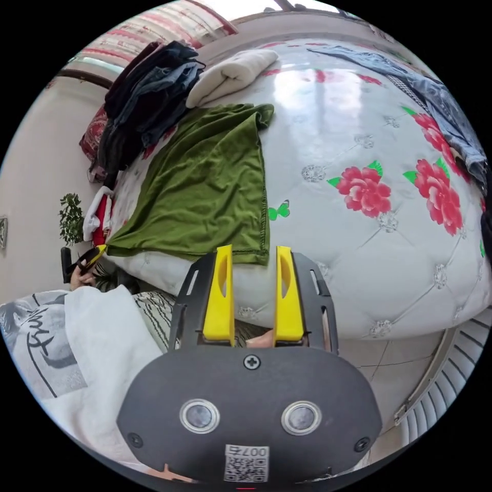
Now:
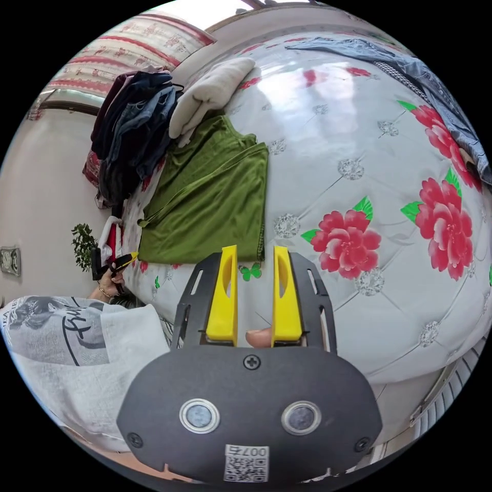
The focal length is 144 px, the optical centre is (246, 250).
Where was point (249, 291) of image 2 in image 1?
[275, 230]
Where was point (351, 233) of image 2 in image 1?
[367, 182]
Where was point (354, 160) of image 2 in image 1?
[366, 136]
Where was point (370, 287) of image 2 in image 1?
[388, 225]
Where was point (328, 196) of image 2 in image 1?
[347, 155]
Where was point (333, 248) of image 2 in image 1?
[355, 192]
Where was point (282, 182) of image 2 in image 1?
[308, 142]
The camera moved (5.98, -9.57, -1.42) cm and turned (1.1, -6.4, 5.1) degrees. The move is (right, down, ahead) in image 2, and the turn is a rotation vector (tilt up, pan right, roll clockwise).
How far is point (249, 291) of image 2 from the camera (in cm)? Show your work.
Same point in image 1: (275, 230)
Lens distortion: small
Corrected for the turn = (275, 230) rotated by (-1.1, 6.4, -5.1) degrees = (290, 229)
Shift in y = 229 − 291 = -62 px
Pixels from centre = 229 − 250 = -21 px
Depth = (focal length × move down − pixels from centre × move ahead) / shift = (144 × (-9.57) − (-21) × (-1.42)) / (-62) = (-1378.08 − 29.82) / (-62) = -1407.9 / (-62) = 22.7 cm
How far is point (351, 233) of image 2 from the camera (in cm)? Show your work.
Same point in image 1: (367, 182)
Lens distortion: too large to triangulate
Depth by eye ≈ 15.5 cm
